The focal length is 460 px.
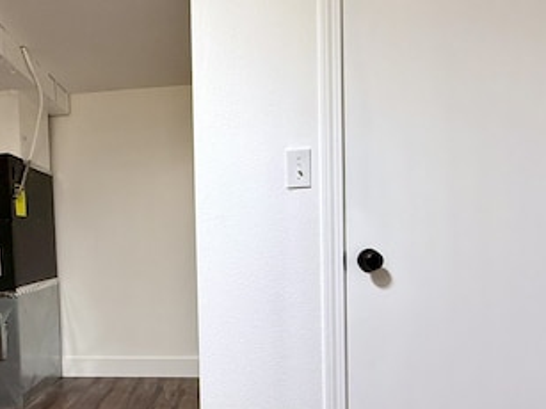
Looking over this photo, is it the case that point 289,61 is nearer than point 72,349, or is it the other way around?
point 289,61

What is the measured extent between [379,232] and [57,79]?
267cm

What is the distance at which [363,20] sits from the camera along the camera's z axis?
59.4 inches

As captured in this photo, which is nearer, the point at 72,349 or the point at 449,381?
the point at 449,381

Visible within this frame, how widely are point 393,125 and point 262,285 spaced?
0.59 m

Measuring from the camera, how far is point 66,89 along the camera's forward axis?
3.38m

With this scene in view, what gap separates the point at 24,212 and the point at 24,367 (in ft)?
3.29

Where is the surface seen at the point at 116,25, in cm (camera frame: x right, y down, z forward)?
(-87, -96, 253)

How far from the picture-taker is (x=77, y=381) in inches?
122

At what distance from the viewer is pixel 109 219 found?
11.3 feet

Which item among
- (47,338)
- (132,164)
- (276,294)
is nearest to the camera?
(276,294)

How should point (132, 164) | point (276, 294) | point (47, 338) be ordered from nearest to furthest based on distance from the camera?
1. point (276, 294)
2. point (47, 338)
3. point (132, 164)

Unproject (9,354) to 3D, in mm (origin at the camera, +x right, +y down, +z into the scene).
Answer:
(-1624, 926, 2486)

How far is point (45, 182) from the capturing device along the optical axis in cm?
318

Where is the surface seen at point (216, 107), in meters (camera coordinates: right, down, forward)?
(-0.18, -0.28, 1.43)

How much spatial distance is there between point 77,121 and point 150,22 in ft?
4.29

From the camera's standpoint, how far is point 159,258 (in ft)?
11.4

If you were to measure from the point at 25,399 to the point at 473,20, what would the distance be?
2.86 m

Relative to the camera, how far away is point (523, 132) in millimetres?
1532

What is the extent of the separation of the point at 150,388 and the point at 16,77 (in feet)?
7.33

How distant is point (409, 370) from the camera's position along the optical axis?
144 cm

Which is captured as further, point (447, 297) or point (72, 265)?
point (72, 265)

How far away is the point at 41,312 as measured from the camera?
291cm
